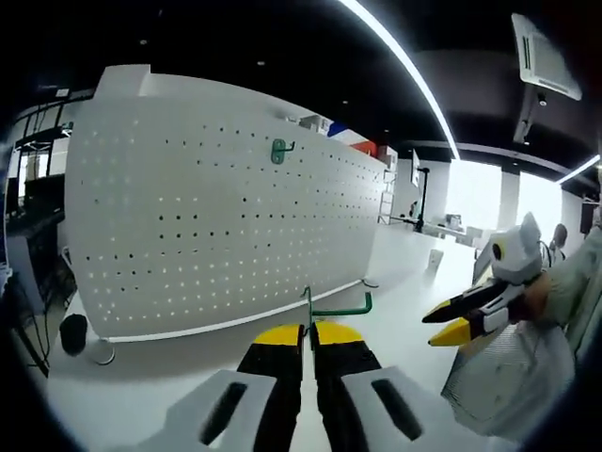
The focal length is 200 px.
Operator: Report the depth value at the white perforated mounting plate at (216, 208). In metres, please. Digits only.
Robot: 0.27
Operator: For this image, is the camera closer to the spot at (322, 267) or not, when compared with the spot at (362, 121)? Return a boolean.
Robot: True
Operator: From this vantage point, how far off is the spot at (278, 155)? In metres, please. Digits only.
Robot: 0.32
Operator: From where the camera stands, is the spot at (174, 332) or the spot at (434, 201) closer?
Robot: spot at (174, 332)
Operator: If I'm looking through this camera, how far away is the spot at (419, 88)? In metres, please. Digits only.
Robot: 2.06
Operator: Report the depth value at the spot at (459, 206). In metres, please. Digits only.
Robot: 4.07
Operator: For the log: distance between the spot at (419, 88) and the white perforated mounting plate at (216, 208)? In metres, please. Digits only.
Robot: 3.31
